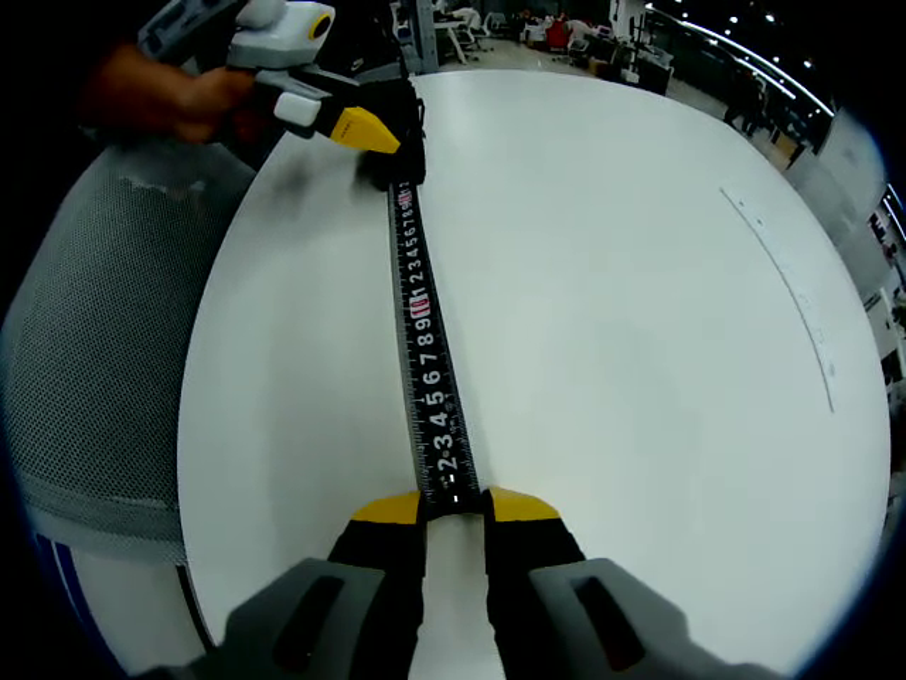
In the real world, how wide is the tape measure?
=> 2.4 cm
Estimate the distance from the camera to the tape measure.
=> 12.0 cm
